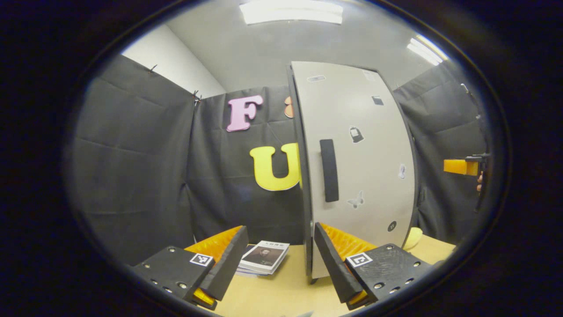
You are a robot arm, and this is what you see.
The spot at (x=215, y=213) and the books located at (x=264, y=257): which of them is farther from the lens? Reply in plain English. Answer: The spot at (x=215, y=213).
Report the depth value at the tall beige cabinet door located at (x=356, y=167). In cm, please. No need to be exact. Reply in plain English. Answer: Roughly 33 centimeters.
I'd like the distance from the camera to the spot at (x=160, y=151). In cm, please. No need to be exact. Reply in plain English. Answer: It's about 67 centimeters away.
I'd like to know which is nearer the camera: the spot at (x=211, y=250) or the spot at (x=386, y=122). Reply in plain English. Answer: The spot at (x=211, y=250), I think.
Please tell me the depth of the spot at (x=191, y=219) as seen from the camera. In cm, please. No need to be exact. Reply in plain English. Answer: Close to 80 centimeters.
